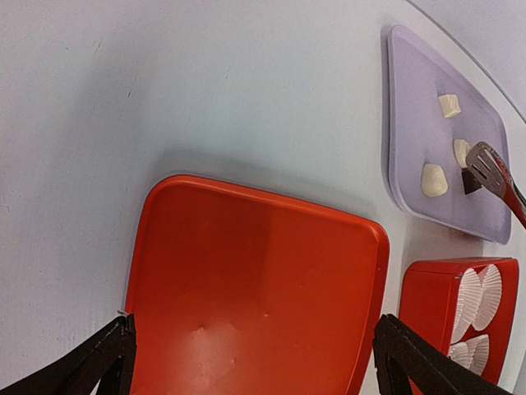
In the frame, is the lid located at (247, 263) to the right or to the left of the dark chocolate located at (470, 183)?
=> Left.
Which way along the image's horizontal axis does the lid located at (247, 263) need to go to meet the tray located at (411, 99)? Reply with left or right.
=> Right.
Depth from the camera, the lid located at (247, 263) as reference: is the dark chocolate located at (470, 183) farther or closer?
=> Farther.
Relative to where the lid located at (247, 263) is in the frame, is the tray located at (411, 99) up or down?
=> Up.
Is 27 centimetres of forward travel too little to carry the fingertips to the point where they line up with the tray located at (411, 99)?
=> No.
